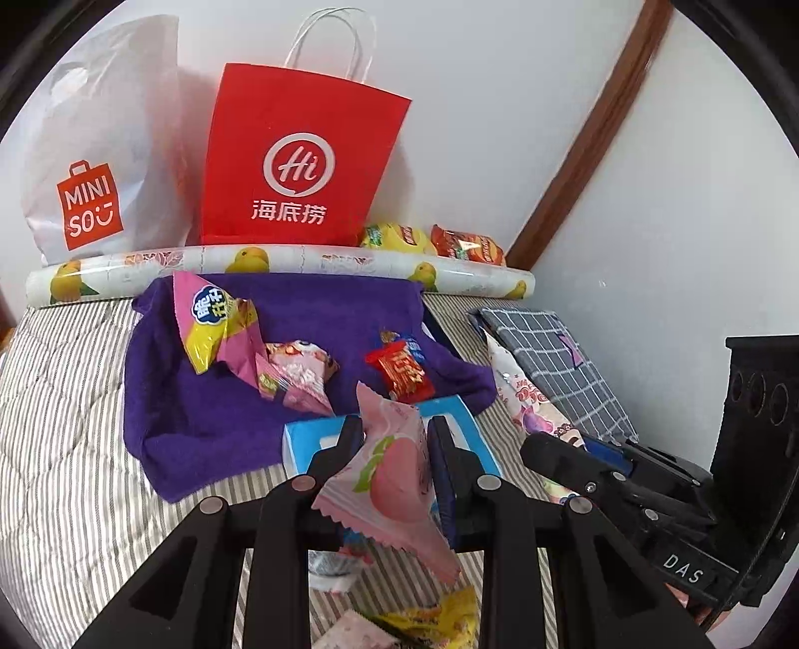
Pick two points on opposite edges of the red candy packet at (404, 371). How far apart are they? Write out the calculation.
Physical size ≈ 4.1 cm
Edges: (386, 384), (418, 363)
Size in the image = √((418 − 386)² + (384 − 363)²) = 38 px
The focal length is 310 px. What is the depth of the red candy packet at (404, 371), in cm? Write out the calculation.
Distance from the camera = focal length × physical size ÷ size in the image = 310 × 4.1 ÷ 38 = 33.4 cm
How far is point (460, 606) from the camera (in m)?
0.17
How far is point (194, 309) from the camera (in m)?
0.22
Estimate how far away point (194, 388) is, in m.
0.23
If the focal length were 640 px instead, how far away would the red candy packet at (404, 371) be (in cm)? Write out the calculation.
Distance from the camera = focal length × physical size ÷ size in the image = 640 × 4.1 ÷ 38 = 69.1 cm
